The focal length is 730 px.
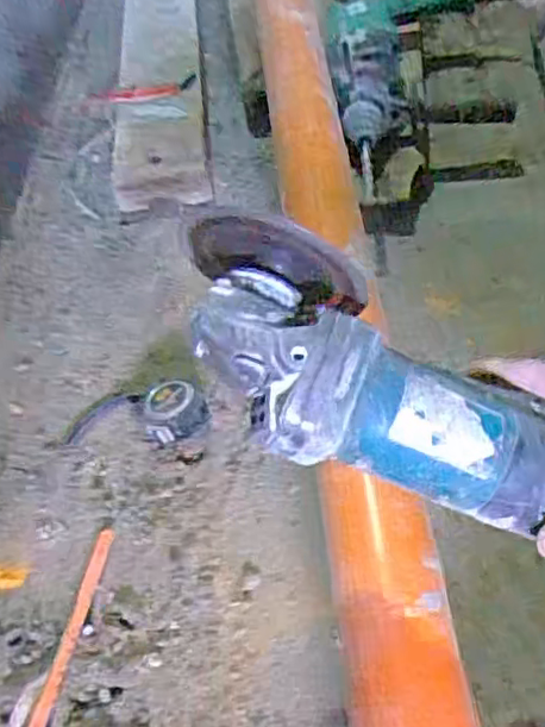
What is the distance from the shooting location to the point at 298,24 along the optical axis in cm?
97.2

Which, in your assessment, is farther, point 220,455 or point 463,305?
point 463,305

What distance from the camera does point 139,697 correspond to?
21.86 inches

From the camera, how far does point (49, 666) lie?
0.593m

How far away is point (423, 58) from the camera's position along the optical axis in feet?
3.537

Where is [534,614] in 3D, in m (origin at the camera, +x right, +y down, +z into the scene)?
(0.205, 0.197, 0.544)

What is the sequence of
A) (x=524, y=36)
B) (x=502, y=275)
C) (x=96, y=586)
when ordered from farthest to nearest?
1. (x=524, y=36)
2. (x=502, y=275)
3. (x=96, y=586)

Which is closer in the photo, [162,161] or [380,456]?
[380,456]

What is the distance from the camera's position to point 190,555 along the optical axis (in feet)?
2.084

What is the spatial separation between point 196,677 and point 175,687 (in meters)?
0.018

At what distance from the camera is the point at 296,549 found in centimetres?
61.6

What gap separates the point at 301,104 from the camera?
1.023 meters

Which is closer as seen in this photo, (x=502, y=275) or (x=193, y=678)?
(x=193, y=678)

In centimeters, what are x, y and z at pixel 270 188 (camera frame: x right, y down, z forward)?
(-0.1, -23.6, 102.0)

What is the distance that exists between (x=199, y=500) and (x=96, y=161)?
1.980 ft

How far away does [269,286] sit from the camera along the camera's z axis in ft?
1.163

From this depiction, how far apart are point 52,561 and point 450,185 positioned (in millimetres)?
634

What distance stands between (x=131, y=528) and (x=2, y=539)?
11.9 centimetres

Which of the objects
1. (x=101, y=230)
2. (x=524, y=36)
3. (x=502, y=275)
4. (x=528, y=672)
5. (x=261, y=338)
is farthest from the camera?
(x=524, y=36)

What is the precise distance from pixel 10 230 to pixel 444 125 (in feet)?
1.858

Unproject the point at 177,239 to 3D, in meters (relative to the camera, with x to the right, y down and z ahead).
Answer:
(-0.116, -0.152, 0.936)

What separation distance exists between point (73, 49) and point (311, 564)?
0.998 meters

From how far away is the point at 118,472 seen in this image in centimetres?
70.3
